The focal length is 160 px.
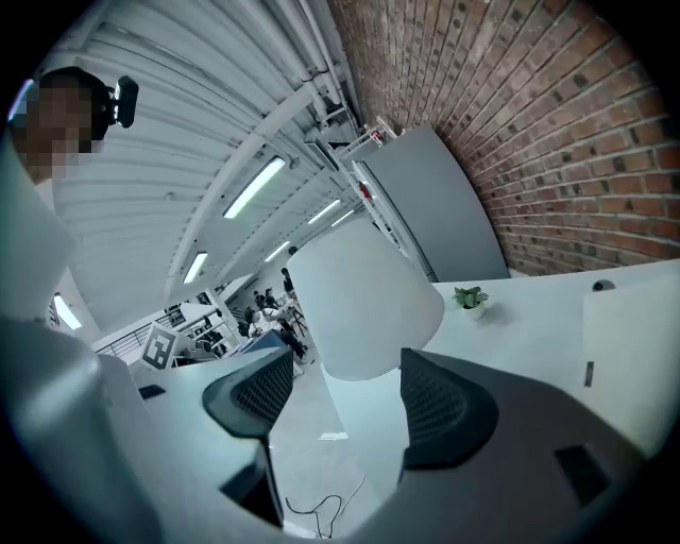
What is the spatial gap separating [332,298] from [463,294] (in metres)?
0.38

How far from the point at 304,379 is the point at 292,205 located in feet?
12.65

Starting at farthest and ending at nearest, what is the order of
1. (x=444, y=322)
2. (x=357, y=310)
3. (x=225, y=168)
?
(x=225, y=168), (x=444, y=322), (x=357, y=310)

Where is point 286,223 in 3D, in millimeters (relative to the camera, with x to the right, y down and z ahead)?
(-1475, -1253, 3979)

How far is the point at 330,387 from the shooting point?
18.30 inches

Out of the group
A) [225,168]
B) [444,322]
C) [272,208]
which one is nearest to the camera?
[444,322]

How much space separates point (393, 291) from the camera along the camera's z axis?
171mm

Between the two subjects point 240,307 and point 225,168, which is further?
point 240,307

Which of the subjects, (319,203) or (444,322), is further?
(319,203)

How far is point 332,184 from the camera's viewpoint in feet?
13.54

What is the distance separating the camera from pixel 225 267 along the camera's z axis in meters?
4.06

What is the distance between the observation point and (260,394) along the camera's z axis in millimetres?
60

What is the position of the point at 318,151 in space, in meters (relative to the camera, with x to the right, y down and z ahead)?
(-0.391, -1.921, 2.200)

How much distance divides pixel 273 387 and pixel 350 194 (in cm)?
502.2

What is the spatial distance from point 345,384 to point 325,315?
399mm

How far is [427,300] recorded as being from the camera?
0.18 m

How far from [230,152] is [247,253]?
10.027 feet

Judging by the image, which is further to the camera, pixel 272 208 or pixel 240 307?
pixel 240 307

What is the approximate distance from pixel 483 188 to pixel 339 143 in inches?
77.63

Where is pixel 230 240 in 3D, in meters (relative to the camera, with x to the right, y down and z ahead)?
(-2.859, -0.782, 3.549)

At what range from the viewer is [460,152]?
2.412 ft

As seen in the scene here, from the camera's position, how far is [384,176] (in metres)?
0.87

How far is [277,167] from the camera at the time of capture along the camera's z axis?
1875mm
